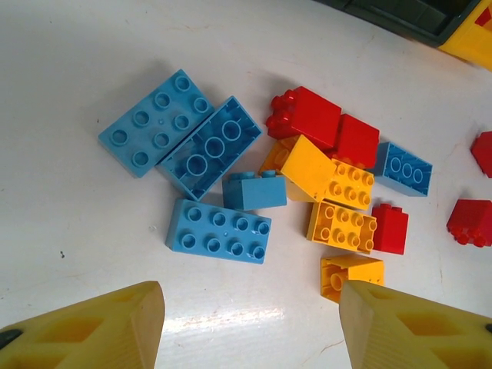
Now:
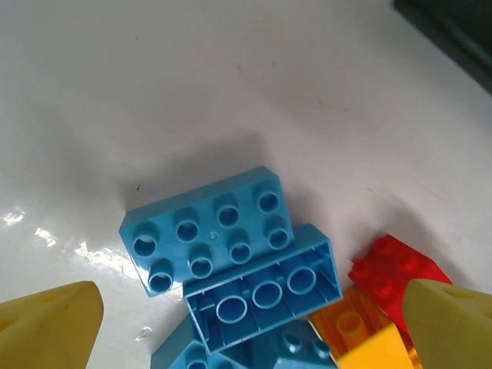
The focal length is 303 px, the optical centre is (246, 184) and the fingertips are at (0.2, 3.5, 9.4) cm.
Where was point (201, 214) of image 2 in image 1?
[146, 107]
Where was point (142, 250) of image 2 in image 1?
[119, 140]
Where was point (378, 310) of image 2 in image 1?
[292, 137]
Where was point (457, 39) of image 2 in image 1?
out of view
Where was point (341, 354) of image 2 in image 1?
[281, 168]
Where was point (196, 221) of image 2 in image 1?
[144, 110]
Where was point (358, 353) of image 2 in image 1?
[289, 160]
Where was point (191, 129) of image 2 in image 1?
[115, 69]
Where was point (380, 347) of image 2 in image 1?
[299, 151]
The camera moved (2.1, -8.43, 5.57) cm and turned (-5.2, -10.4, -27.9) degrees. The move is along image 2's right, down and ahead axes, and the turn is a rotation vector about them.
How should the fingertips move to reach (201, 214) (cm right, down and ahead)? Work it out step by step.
Match in image 1: (146, 107)
Lens distortion: small
Without the rotation = (146, 107) rotated by (5.2, 10.4, 27.9) degrees = (253, 55)
Parallax in y = 55 - 214 = -159 px
Pixels from centre = 55 - 184 = -129 px
Depth = (focal length * move down - pixels from centre * move ahead) / parallax = (303 * (-8.43) - (-129) * 5.57) / (-159) = (-2554.29 - (-718.53)) / (-159) = -1835.76 / (-159) = 11.5 cm
Right of the camera = (x - centre x) * depth / focal length = (201 - 246) * 11.5 / 303 = -1.7 cm
Down from the camera = (y - centre y) * depth / focal length = (214 - 184) * 11.5 / 303 = 1.1 cm
From the fingertips = (right, down, depth) - fingertips = (-1.7, 1.1, 11.5) - (0.2, 3.5, 9.4) = (-1.9, -2.4, 2.1) cm
Between the fingers? no
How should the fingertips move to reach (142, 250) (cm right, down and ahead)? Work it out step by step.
Match in image 1: (119, 140)
Lens distortion: small
Without the rotation = (119, 140) rotated by (5.2, 10.4, 27.9) degrees = (216, 75)
Parallax in y = 75 - 250 = -175 px
Pixels from centre = 75 - 184 = -109 px
Depth = (focal length * move down - pixels from centre * move ahead) / parallax = (303 * (-8.43) - (-109) * 5.57) / (-175) = (-2554.29 - (-607.13)) / (-175) = -1947.16 / (-175) = 11.1 cm
Right of the camera = (x - centre x) * depth / focal length = (142 - 246) * 11.1 / 303 = -3.8 cm
Down from the camera = (y - centre y) * depth / focal length = (250 - 184) * 11.1 / 303 = 2.4 cm
From the fingertips = (right, down, depth) - fingertips = (-3.8, 2.4, 11.1) - (0.2, 3.5, 9.4) = (-4.0, -1.1, 1.7) cm
Between the fingers? no
